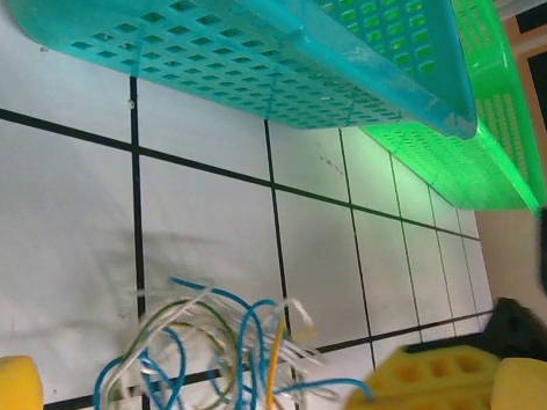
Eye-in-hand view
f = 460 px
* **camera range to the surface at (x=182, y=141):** 224 mm
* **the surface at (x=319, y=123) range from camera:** 280 mm
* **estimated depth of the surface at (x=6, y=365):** 82 mm
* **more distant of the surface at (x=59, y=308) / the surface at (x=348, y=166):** the surface at (x=348, y=166)
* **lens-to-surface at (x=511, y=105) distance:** 626 mm
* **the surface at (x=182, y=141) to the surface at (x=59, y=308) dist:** 100 mm
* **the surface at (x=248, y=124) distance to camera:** 272 mm
